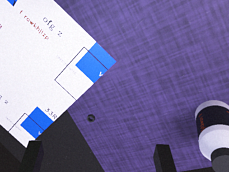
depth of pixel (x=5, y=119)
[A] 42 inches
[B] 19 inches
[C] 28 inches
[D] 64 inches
[B]

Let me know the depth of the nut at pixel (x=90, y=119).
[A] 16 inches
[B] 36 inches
[A]

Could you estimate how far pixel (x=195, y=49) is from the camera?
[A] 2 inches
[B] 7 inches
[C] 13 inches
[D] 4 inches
[C]

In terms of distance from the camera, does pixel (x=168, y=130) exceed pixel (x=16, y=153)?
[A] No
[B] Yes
[A]

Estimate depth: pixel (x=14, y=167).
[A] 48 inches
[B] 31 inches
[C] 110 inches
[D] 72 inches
[D]

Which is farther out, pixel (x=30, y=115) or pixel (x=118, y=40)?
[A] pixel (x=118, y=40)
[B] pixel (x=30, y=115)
[B]

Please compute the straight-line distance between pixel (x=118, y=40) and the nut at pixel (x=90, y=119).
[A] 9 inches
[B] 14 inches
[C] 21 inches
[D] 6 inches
[D]

